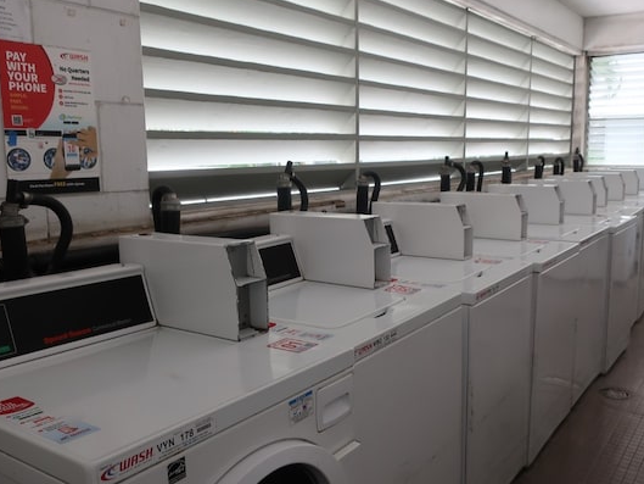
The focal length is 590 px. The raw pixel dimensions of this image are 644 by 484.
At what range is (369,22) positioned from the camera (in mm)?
3286

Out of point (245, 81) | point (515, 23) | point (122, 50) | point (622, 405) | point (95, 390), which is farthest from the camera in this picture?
point (515, 23)

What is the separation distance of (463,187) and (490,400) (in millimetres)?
1911

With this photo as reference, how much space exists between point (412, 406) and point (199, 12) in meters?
1.70

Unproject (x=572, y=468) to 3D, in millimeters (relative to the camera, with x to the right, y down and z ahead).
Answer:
(1131, 1021, 2649)

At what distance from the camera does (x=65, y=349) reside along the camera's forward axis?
1.47 metres

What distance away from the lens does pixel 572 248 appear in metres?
2.89

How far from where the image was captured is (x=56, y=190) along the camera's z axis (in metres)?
1.85

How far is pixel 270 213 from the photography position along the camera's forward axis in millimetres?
2356

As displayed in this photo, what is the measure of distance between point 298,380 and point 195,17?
156 centimetres

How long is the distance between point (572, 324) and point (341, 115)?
161cm

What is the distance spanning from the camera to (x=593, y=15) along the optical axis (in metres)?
6.49

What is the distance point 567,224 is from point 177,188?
96.8 inches

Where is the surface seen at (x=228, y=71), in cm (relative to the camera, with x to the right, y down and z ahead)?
(-39, -71, 251)

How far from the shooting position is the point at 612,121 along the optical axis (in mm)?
6870

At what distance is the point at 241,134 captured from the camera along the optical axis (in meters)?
2.53

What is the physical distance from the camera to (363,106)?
3.27 metres

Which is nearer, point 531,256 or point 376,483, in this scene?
point 376,483

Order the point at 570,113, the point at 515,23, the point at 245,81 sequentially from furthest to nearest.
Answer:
the point at 570,113
the point at 515,23
the point at 245,81

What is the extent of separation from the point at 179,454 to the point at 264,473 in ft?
0.70

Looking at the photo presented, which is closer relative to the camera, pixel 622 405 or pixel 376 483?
pixel 376 483

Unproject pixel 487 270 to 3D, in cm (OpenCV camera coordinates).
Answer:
(67, 11, 238)
